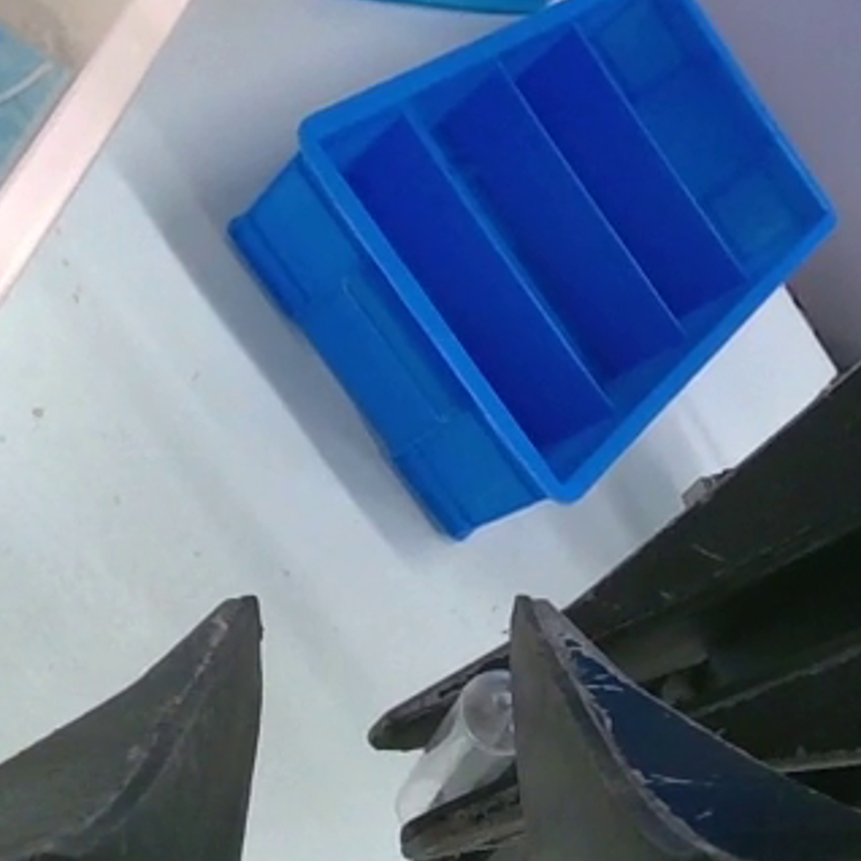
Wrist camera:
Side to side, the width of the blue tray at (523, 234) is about 19.5 cm.
